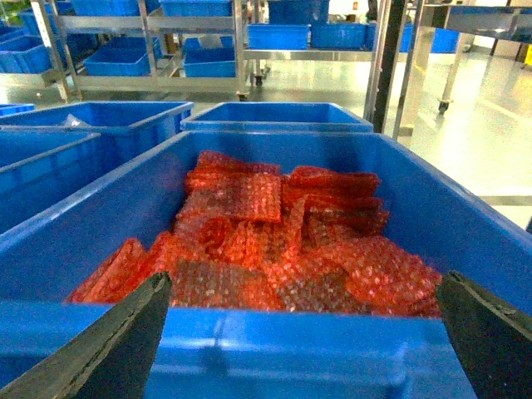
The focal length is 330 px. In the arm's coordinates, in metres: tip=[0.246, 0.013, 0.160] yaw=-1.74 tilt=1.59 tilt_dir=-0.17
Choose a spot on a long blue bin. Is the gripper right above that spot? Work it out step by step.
Long blue bin: at (217, 353)
Spot straight below the gripper: (296, 382)
Error right in the image ≈ -0.031 m
Error up in the image ≈ 0.008 m
Image right, in the arm's axes = (cos(yaw), sin(yaw)) = (cos(-1.74), sin(-1.74)) = (-0.168, -0.986)
Image up, in the arm's axes = (-sin(yaw), cos(yaw)) = (0.986, -0.168)
Move = error right × image right + error up × image up = -0.031 × (-0.168, -0.986) + 0.008 × (0.986, -0.168) = (0.013, 0.029) m
New position = tip + move = (0.246, 0.013) + (0.013, 0.029) = (0.259, 0.042) m
Distance to move = √(0.013² + 0.029²) = 0.032 m
Lined up (within 0.02 m)? 0.032 ≥ 0.02, so no
